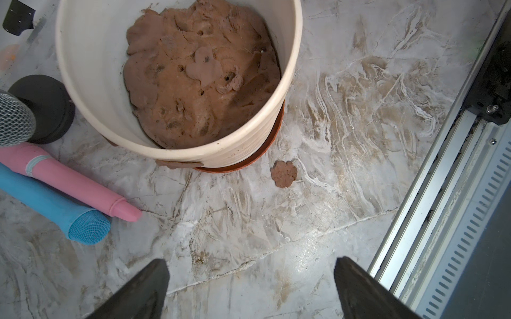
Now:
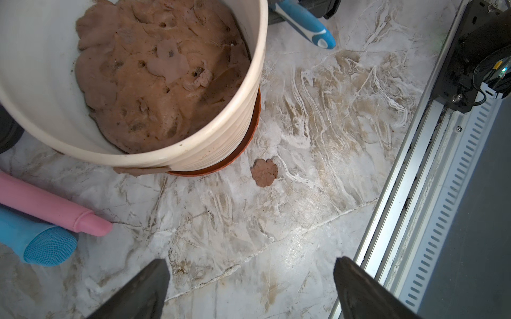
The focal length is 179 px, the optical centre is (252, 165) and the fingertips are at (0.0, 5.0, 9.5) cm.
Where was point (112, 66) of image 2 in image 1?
[155, 69]
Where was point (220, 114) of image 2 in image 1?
[254, 117]
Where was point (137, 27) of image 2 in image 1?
[178, 34]
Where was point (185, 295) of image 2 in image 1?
[202, 284]
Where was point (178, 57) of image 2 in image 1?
[213, 62]
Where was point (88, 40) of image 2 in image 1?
[136, 46]
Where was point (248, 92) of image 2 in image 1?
[279, 98]
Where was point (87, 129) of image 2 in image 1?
[131, 124]
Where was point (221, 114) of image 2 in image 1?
[255, 117]
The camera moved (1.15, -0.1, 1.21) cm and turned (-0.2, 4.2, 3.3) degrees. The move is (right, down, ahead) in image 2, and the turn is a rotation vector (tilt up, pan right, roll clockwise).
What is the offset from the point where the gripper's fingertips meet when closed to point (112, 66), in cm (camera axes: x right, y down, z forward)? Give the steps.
In image 1: (155, 69)
Lens distortion: small
Corrected for the turn = (155, 69) rotated by (0.2, -4.2, -3.3) degrees = (131, 70)
Disparity in x = 131 - 112 = 19 px
Pixels from centre = 131 - 252 = -121 px
Depth = (focal length · move right - pixels from centre · move ahead) / disparity = (179 · 1.15 - (-121) · 1.21) / 19 = (205.85 - (-146.41)) / 19 = 352.26 / 19 = 18.5 cm
Right of the camera ≈ -14.4 cm
Down from the camera ≈ -9.7 cm
From the fingertips = (right, down, depth) - fingertips = (-14.4, -9.7, 18.5) - (0.0, 5.0, 9.5) = (-14.4, -14.7, 9.0) cm
Between the fingers? no
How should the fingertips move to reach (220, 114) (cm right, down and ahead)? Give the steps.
In image 1: (254, 117)
Lens distortion: small
Corrected for the turn = (254, 117) rotated by (0.2, -4.2, -3.3) degrees = (238, 117)
Disparity in x = 238 - 220 = 18 px
Pixels from centre = 238 - 252 = -14 px
Depth = (focal length · move right - pixels from centre · move ahead) / disparity = (179 · 1.15 - (-14) · 1.21) / 18 = (205.85 - (-16.94)) / 18 = 222.79 / 18 = 12.4 cm
Right of the camera ≈ -2.2 cm
Down from the camera ≈ -3.3 cm
From the fingertips = (right, down, depth) - fingertips = (-2.2, -3.3, 12.4) - (0.0, 5.0, 9.5) = (-2.2, -8.3, 2.9) cm
Between the fingers? no
